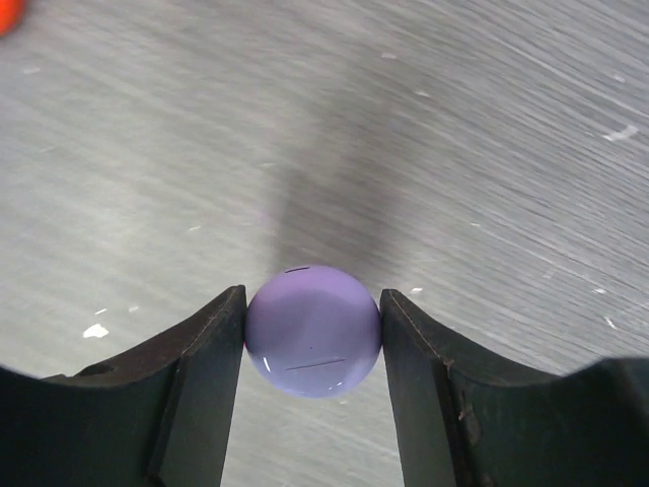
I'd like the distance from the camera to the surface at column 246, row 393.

21.5cm

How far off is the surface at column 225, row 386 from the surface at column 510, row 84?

16.4cm

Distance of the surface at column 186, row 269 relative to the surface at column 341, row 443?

12.7cm

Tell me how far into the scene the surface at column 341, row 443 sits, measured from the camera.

21.9cm

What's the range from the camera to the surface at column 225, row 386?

11.5cm

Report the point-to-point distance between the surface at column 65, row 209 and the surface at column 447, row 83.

19.1cm

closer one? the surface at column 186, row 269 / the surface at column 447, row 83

the surface at column 447, row 83

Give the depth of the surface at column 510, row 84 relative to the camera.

16.9cm

